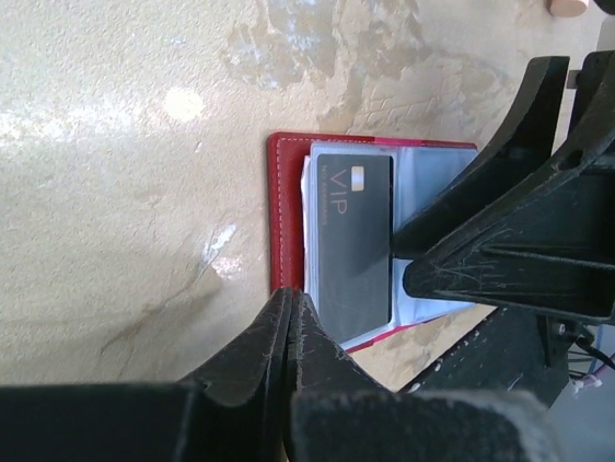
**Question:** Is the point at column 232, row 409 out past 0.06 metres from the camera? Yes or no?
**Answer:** no

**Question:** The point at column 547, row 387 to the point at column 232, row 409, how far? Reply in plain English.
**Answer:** Close to 0.405 metres.

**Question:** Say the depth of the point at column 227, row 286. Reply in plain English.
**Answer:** It's 0.166 metres away.

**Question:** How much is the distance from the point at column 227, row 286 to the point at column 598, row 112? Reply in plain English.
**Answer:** That's roughly 0.149 metres.

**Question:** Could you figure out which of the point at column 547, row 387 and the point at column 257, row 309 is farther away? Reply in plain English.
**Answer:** the point at column 547, row 387

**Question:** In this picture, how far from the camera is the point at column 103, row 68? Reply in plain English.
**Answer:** Maybe 0.132 metres.

